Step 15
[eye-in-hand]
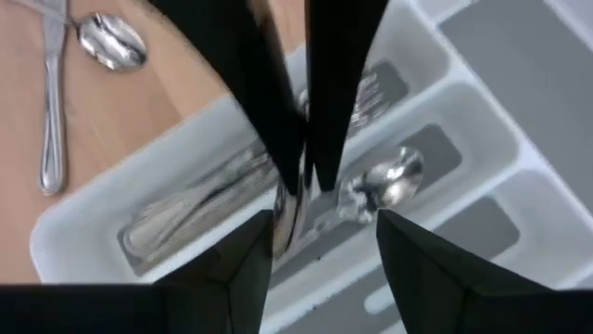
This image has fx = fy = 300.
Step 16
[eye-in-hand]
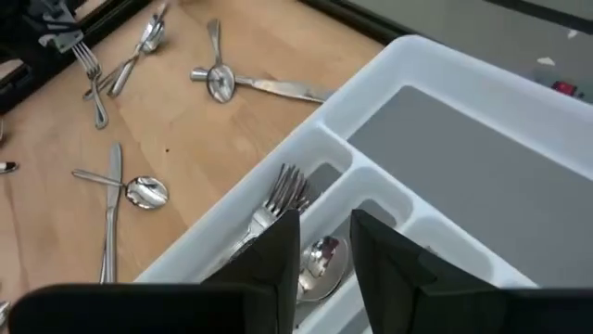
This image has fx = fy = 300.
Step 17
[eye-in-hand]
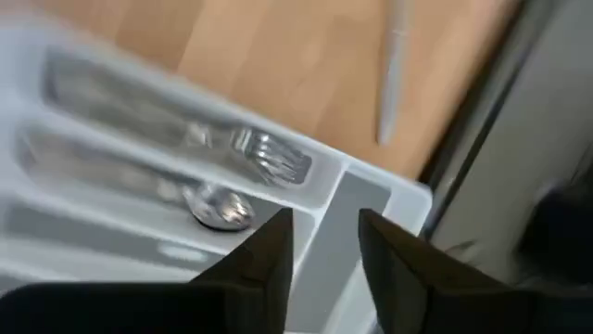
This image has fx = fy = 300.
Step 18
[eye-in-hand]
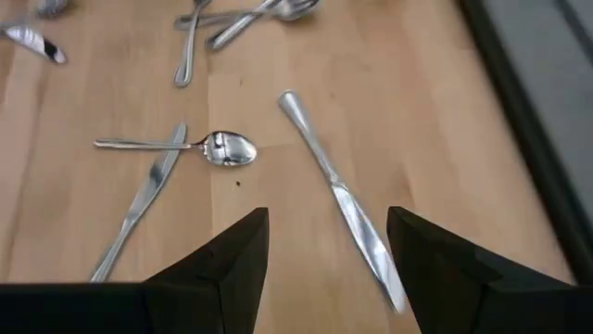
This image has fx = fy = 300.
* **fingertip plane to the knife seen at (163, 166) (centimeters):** 18
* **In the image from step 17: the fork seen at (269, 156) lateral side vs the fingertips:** left
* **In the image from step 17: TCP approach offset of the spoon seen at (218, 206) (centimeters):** 14
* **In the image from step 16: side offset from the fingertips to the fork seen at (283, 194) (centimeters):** left: 2
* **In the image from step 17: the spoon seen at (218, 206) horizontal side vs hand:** left
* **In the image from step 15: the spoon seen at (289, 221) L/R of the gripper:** left
